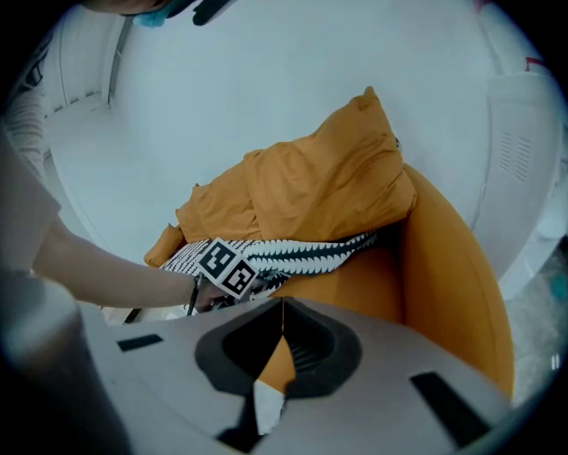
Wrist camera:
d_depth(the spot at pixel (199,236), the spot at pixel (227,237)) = 21.8 centimetres
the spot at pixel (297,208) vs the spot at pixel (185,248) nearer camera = the spot at pixel (297,208)
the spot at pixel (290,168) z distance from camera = 37.8 centimetres
